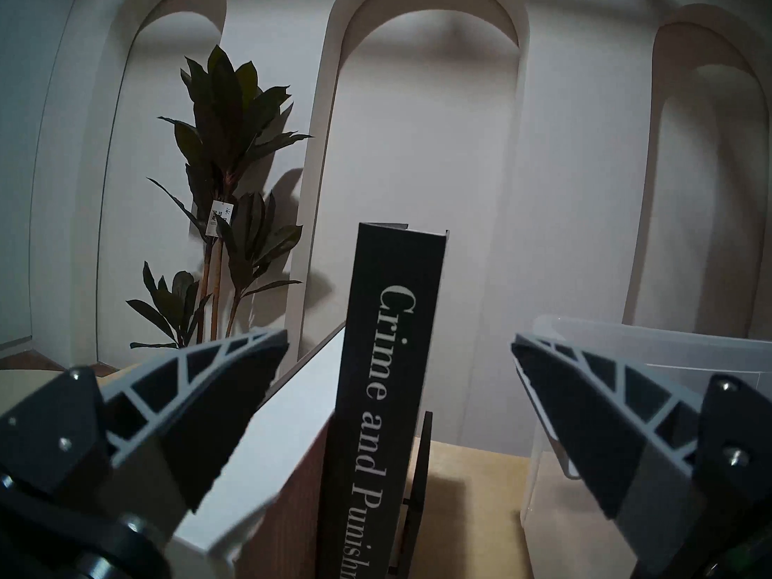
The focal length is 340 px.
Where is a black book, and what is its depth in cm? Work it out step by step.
Pixel: (397, 265)
Edges: (335, 403), (417, 416)
Apparent size = √((417 - 335)² + (416 - 403)²) = 83 px
Actual size ≈ 3.9 cm
Depth = focal length × actual size / apparent size = 340 × 3.9 / 83 = 16.0 cm
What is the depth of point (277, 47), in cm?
131.9
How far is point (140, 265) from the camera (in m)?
1.625
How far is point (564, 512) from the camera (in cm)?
22.0
